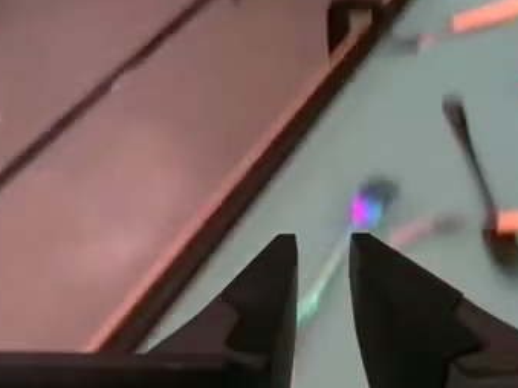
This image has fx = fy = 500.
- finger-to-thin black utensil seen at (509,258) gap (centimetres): 32.5
